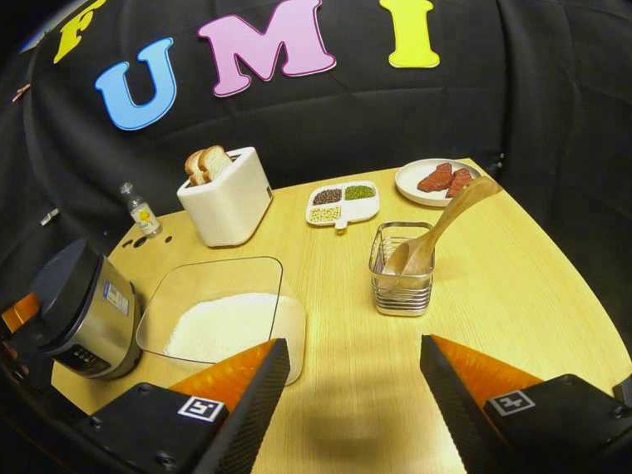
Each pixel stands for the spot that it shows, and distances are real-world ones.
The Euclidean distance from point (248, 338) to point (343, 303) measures 5.8 inches.
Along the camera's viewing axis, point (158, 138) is 26.6 inches out.
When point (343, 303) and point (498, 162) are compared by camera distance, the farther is point (498, 162).
